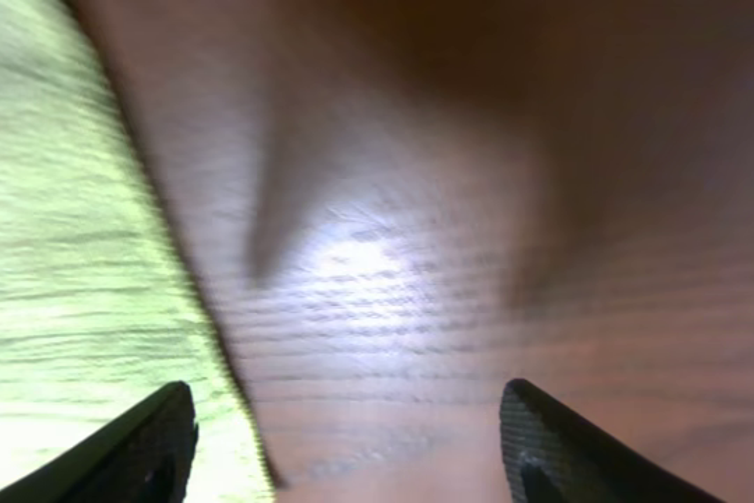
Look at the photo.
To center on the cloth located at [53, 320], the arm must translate left.
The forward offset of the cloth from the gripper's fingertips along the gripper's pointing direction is 0.035 m.
